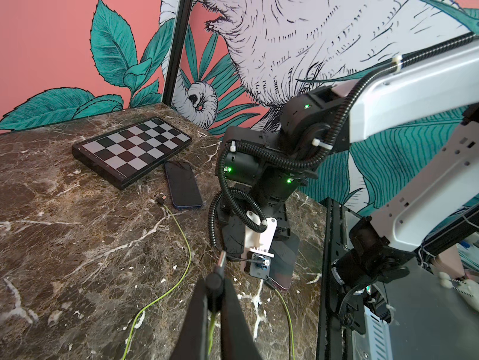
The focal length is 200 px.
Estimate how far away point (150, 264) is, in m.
0.33
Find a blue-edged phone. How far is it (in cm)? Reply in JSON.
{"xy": [183, 184], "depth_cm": 49.8}
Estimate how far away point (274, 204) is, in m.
0.31
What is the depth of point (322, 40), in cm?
55.5
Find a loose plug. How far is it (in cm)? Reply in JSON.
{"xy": [162, 199], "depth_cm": 43.7}
